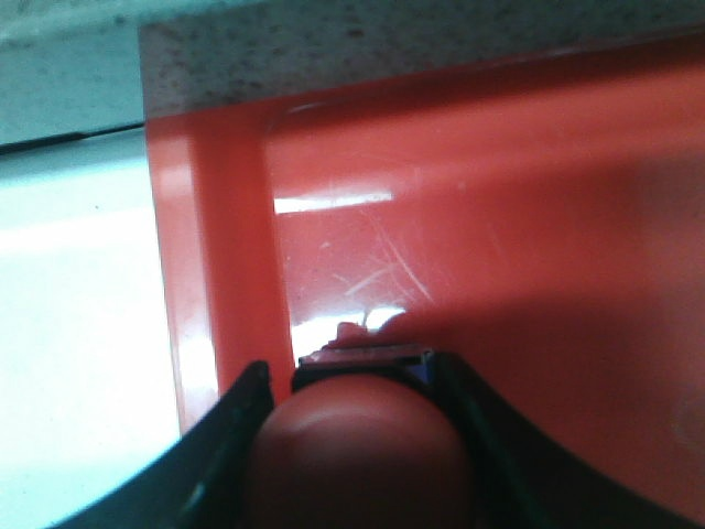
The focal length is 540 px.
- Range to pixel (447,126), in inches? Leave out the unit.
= 6.1
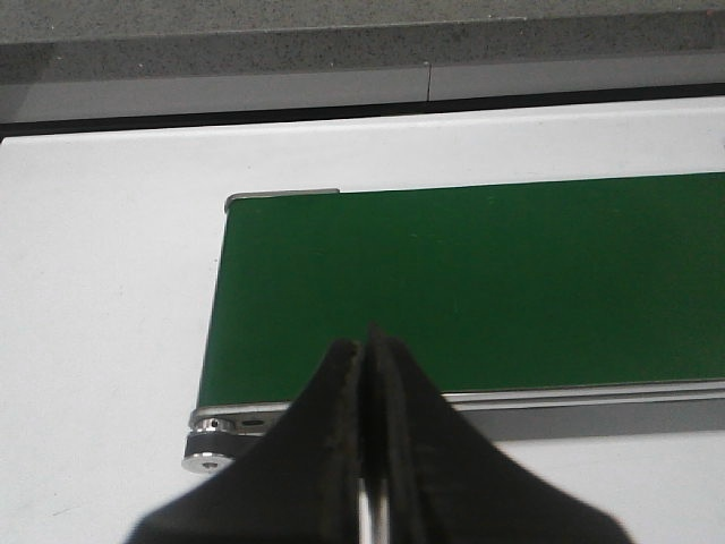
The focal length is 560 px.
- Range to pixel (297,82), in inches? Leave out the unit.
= 20.2
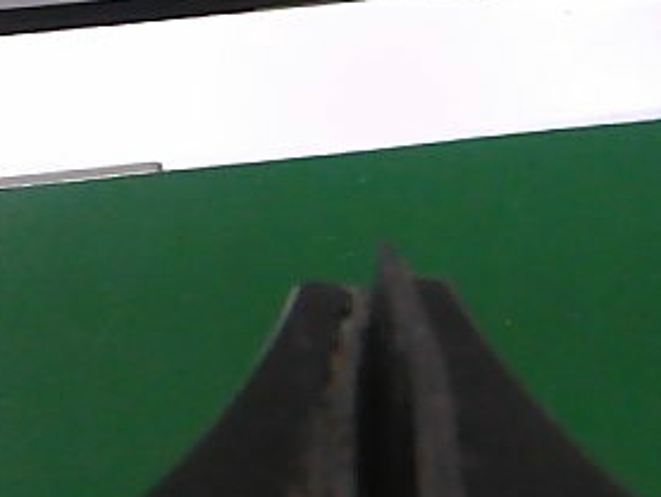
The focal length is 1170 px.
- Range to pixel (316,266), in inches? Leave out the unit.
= 14.7
